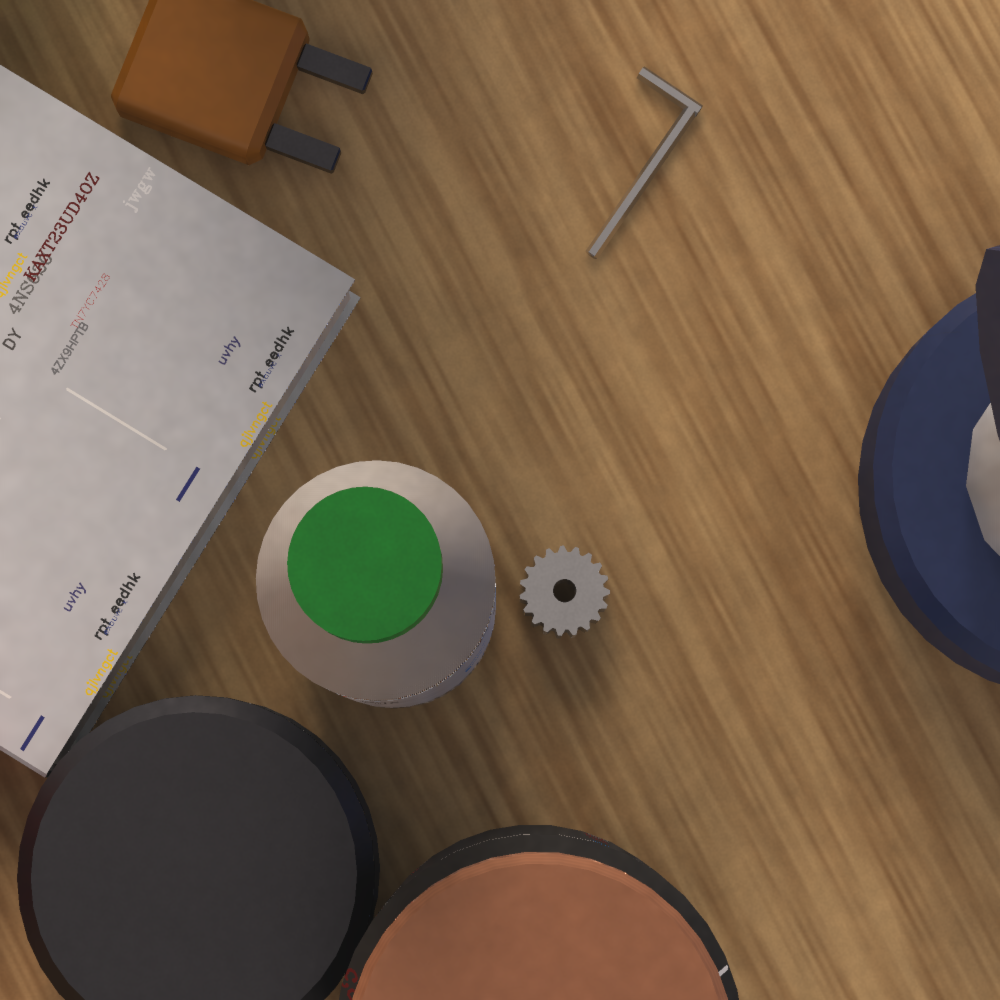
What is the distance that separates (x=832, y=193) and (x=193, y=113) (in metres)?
0.163

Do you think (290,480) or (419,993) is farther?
(290,480)

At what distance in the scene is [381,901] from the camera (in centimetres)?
65.6

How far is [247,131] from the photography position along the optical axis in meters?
0.661

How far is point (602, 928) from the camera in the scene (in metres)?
0.549

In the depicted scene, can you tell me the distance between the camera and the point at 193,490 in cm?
63.9

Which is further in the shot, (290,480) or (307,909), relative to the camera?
(290,480)

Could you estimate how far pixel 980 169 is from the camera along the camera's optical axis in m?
0.674

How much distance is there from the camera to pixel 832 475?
666mm

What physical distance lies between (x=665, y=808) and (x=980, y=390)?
130mm

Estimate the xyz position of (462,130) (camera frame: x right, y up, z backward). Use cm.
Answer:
(-1.0, 9.5, -67.5)

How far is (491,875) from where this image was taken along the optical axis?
0.550 m

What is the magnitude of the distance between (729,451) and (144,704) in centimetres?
16.0

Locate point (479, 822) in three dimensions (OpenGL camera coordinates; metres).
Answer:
(-0.005, -0.081, -0.658)

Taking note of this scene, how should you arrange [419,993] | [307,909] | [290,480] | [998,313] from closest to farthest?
[998,313], [419,993], [307,909], [290,480]

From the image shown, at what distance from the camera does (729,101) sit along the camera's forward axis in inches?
26.60

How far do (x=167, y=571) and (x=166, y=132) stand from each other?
0.115 meters
